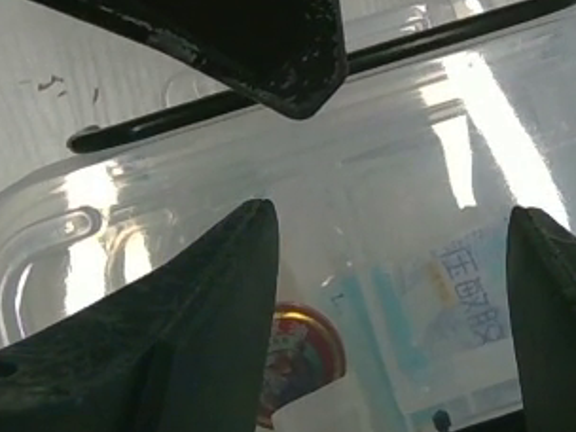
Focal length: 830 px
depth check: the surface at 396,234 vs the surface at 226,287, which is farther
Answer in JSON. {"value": "surface at 396,234"}
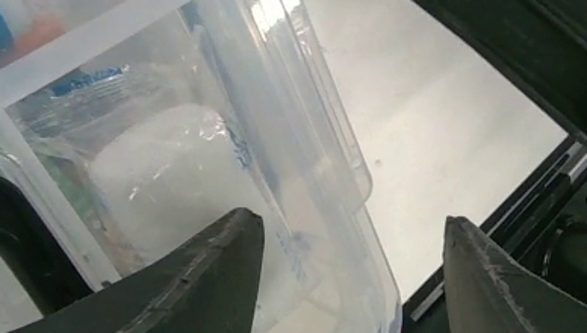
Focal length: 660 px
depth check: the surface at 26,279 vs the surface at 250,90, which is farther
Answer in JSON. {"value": "surface at 250,90"}
